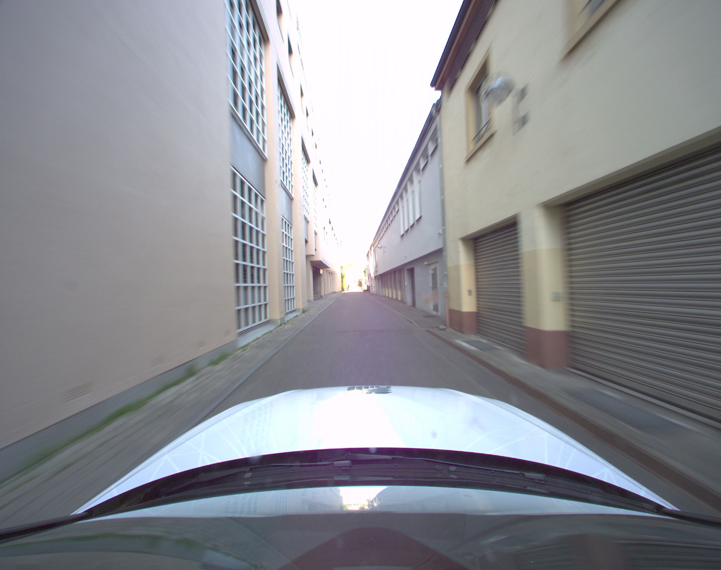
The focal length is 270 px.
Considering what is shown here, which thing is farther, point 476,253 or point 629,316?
point 476,253

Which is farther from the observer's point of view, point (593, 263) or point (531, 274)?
point (531, 274)

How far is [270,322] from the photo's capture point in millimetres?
9749

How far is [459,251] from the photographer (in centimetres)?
819

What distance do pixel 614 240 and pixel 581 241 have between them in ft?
1.88

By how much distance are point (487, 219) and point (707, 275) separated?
3.95 meters

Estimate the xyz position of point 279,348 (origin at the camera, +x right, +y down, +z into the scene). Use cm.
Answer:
(-206, 154, 644)

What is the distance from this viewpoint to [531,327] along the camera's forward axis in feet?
16.5

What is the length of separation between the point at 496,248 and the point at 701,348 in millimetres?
4329

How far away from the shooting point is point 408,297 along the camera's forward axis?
17.2 metres

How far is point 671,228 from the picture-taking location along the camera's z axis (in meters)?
3.14

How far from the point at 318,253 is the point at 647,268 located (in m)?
22.0

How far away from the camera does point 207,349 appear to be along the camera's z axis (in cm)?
487

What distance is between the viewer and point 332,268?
38547 mm

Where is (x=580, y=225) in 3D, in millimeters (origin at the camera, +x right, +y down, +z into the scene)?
(3534, -940, 4440)

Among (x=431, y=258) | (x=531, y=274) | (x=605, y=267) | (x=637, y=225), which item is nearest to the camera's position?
(x=637, y=225)

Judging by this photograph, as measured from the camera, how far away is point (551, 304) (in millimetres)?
4781

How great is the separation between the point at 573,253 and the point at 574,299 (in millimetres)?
783

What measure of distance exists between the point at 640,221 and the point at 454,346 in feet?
13.5

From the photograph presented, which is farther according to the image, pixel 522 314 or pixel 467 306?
pixel 467 306

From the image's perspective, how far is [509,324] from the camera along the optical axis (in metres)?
6.46

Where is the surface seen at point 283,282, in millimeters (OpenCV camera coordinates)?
(-3176, -49, 10496)

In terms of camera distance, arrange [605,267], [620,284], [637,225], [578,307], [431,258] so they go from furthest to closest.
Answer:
[431,258]
[578,307]
[605,267]
[620,284]
[637,225]
